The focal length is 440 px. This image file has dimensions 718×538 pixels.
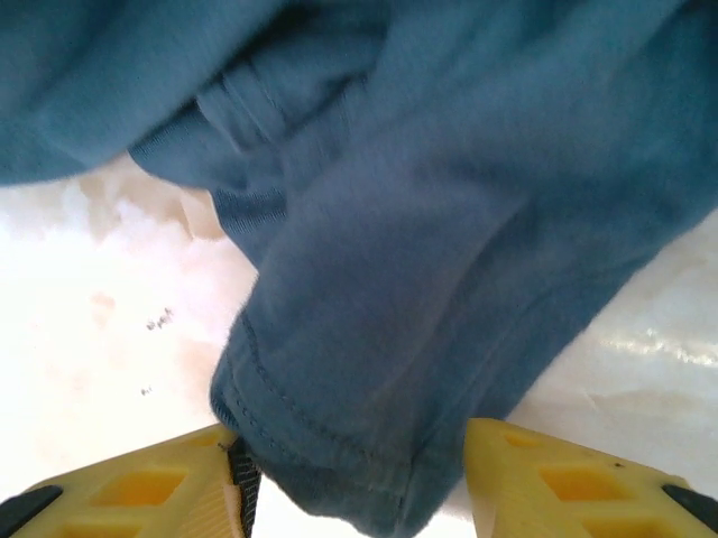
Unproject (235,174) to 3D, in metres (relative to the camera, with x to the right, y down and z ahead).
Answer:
(-0.033, -0.026, 0.116)

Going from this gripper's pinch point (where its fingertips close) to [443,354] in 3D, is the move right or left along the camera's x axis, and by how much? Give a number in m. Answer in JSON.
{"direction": "right", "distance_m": 0.018}

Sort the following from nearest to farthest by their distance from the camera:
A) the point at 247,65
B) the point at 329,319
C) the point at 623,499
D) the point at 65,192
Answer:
the point at 623,499
the point at 329,319
the point at 247,65
the point at 65,192

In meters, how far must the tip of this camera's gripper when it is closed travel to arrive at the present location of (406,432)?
0.010

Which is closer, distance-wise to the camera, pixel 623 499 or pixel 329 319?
pixel 623 499

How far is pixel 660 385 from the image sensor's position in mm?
95

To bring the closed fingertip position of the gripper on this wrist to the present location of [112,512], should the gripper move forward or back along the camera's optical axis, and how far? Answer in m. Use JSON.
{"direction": "back", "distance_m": 0.034}

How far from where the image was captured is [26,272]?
0.476ft

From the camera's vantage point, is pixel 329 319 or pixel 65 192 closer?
pixel 329 319

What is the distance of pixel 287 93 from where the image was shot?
106mm

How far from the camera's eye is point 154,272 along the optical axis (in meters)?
0.131

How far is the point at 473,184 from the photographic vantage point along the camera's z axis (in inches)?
3.56

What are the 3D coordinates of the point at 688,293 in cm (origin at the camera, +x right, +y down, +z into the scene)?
(7.1, 0.4, 9.5)

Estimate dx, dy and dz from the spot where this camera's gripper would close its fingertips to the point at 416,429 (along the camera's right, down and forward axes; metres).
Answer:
(0.012, -0.001, 0.004)

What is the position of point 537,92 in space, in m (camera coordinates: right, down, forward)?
(0.036, -0.037, 0.089)

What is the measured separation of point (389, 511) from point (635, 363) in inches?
2.49

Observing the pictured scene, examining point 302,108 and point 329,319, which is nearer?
point 329,319

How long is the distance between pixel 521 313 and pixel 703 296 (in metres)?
0.038

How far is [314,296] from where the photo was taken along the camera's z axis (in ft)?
0.282

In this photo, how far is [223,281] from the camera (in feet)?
0.410

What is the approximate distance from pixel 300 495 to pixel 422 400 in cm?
3.2

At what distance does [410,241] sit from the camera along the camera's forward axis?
88 mm

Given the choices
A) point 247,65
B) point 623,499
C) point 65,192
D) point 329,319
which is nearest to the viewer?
point 623,499

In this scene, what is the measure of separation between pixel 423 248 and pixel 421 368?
27mm

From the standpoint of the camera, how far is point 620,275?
96 millimetres

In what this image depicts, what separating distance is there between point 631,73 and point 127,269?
0.462 ft

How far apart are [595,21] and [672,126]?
27 millimetres
